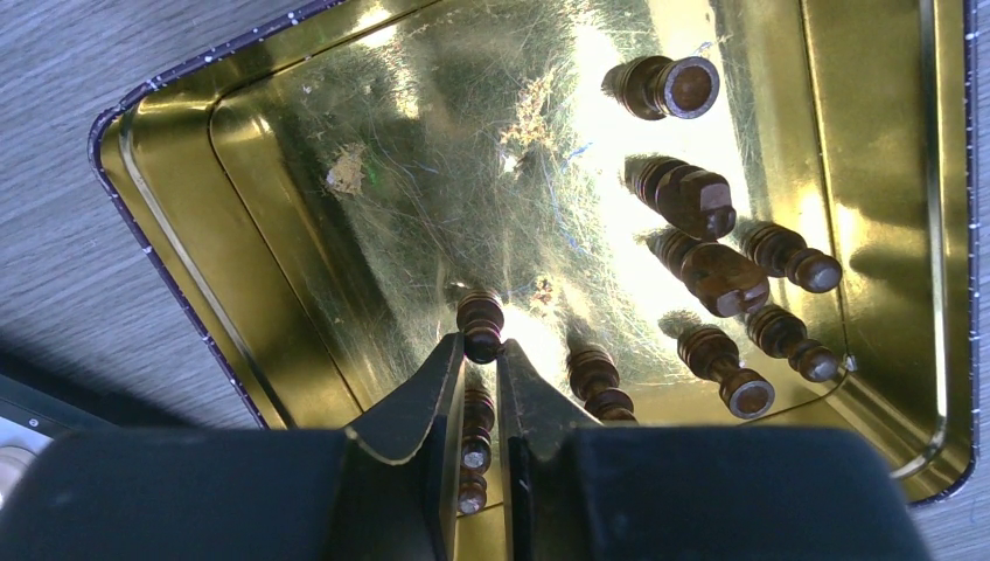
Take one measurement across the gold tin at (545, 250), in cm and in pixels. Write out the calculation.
Actual size ≈ 18.2 cm
Edges: (146, 250), (969, 250)
Size in the image = 969 - 146 = 823 px
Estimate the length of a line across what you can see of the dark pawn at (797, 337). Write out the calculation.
Actual size ≈ 1.3 cm
Edges: (784, 358), (805, 326)
Size in the image = √((805 - 784)² + (358 - 326)²) = 38 px
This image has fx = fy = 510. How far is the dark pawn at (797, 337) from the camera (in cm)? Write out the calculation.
Distance from the camera = focal length · actual size / size in the image = 510 · 1.3 / 38 = 17.4 cm
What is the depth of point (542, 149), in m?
0.150
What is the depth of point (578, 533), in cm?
3.8
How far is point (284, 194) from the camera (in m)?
0.151
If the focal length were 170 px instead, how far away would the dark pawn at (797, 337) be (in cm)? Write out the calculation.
Distance from the camera = focal length · actual size / size in the image = 170 · 1.3 / 38 = 5.8 cm
